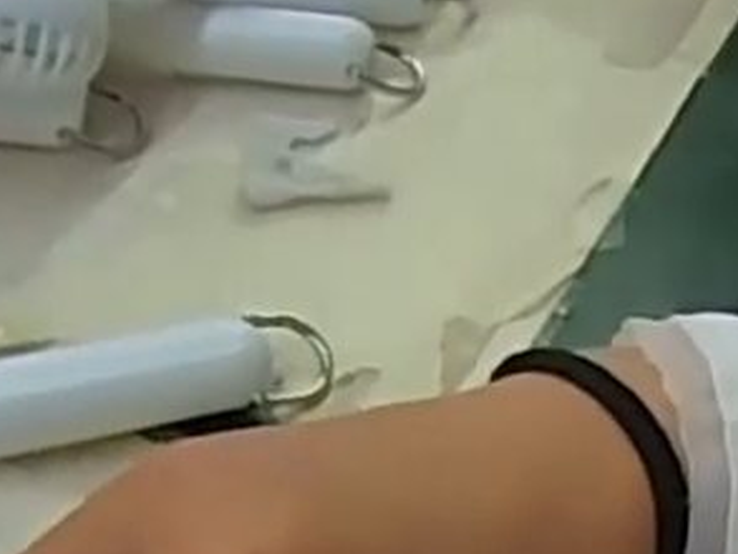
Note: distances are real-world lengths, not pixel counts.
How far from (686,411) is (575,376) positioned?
0.02 metres

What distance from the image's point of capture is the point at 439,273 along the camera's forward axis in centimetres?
47.2

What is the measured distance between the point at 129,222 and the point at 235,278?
4.4 centimetres

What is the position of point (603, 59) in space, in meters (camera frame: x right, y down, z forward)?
(0.082, -0.076, 0.556)

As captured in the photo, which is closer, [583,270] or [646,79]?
[583,270]

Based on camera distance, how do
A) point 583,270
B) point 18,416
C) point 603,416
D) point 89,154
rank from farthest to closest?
point 89,154 > point 583,270 > point 18,416 > point 603,416

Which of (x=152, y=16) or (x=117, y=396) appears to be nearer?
(x=117, y=396)

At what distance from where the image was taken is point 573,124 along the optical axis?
1.723 ft

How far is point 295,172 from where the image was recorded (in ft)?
1.68

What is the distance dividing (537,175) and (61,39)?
5.99 inches

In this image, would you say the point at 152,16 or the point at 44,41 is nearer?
the point at 44,41

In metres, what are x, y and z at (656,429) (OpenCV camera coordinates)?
(0.050, 0.026, 0.273)

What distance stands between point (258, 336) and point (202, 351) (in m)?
0.02

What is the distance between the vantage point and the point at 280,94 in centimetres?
54.5

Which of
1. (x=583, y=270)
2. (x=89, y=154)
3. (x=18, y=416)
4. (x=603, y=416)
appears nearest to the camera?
(x=603, y=416)

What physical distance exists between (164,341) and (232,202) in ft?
0.31

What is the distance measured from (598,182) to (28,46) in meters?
0.18

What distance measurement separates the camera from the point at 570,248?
484 mm

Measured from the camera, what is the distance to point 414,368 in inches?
17.70

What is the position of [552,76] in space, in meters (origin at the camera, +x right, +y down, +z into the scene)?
(0.063, -0.068, 0.549)

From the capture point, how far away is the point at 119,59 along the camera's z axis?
553 mm

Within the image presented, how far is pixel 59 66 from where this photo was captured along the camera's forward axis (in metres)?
0.49

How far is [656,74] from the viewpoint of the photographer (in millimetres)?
550
